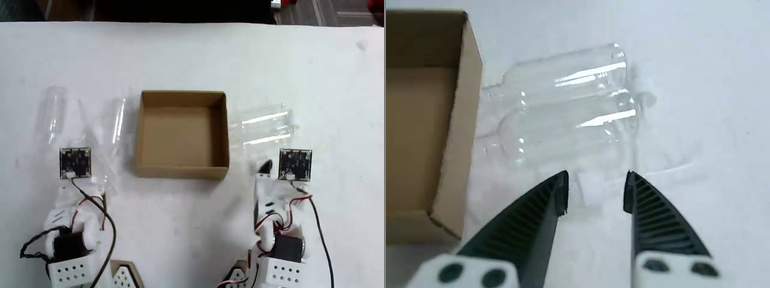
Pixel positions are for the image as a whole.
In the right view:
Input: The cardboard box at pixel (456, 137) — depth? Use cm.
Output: 17.2
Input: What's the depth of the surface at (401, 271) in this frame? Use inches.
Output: 6.3
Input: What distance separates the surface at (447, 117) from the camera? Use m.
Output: 0.219
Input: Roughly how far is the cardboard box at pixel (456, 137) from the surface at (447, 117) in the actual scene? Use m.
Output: 0.058
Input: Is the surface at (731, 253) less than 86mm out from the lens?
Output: No
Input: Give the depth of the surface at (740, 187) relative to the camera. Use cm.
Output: 20.8
